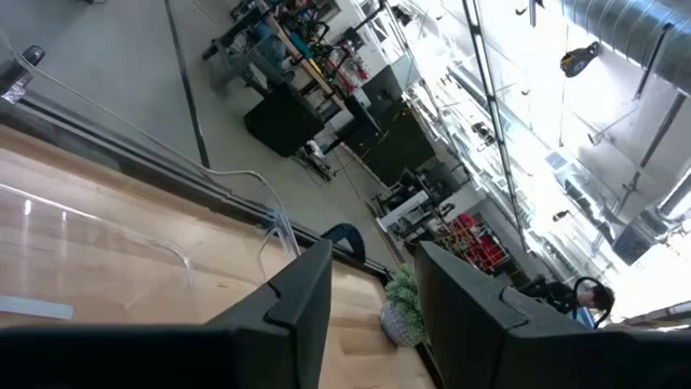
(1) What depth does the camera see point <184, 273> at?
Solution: Roughly 31.1 cm from the viewpoint.
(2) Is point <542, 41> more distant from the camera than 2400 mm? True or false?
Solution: true
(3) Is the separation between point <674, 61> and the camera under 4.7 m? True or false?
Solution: true
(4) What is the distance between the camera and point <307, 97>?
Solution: Depth: 350.1 cm.
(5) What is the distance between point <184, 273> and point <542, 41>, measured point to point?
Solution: Approximately 403.3 cm.
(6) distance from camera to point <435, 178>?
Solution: 475.1 cm, roughly.
